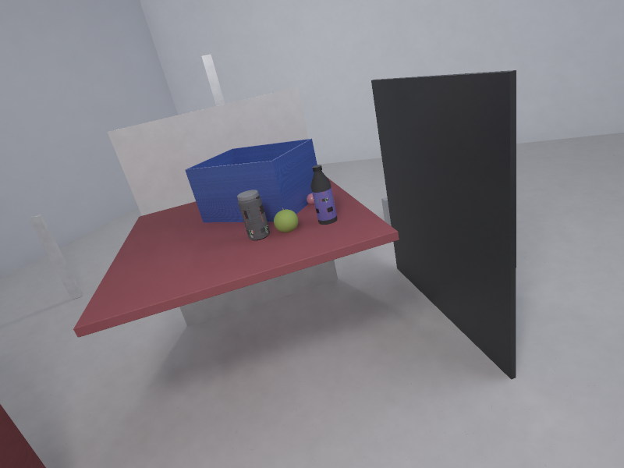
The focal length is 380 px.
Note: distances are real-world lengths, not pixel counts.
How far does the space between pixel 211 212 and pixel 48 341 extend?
168.6 cm

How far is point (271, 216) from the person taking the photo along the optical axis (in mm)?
1372

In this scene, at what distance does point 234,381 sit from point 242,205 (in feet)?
2.991

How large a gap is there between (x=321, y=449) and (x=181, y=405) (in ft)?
2.221

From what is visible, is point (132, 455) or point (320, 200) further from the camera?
point (132, 455)

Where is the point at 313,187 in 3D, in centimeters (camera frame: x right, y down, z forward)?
(0.6, -14.6, 120.9)

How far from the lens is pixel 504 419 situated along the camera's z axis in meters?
1.280

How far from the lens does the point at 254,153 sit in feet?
5.395

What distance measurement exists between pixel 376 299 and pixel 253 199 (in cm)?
110.5

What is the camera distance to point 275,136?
1.946 meters

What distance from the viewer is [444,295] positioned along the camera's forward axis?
5.770 feet

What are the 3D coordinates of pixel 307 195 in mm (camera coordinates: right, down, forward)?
(-16, -148, 1473)

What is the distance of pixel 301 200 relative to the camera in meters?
1.432

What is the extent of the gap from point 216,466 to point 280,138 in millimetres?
1445

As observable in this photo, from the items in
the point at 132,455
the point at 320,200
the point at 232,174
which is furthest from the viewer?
the point at 132,455

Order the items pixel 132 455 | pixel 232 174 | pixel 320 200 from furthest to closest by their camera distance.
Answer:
pixel 132 455, pixel 232 174, pixel 320 200

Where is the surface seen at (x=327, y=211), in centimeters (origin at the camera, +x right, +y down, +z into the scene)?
(5.1, -7.1, 123.3)

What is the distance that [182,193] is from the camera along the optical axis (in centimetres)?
193.5

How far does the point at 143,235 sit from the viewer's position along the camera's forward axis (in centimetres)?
155.5

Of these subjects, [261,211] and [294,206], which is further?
[294,206]

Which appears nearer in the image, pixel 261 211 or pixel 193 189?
pixel 261 211

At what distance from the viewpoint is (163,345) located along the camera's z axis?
2.078m

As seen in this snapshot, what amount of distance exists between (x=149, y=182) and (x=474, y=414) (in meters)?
1.705
